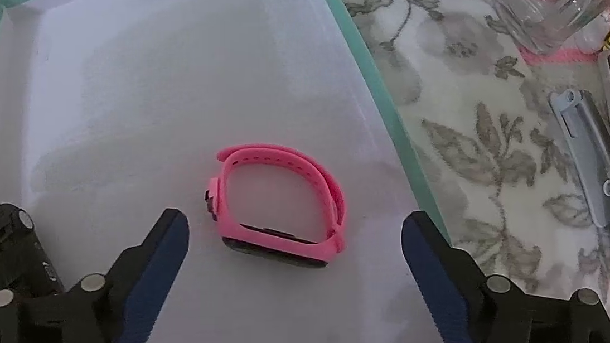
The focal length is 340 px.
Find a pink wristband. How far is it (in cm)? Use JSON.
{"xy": [269, 242], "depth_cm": 12.9}
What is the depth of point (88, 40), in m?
0.189
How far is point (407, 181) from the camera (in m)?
0.159
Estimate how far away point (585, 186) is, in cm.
17.6
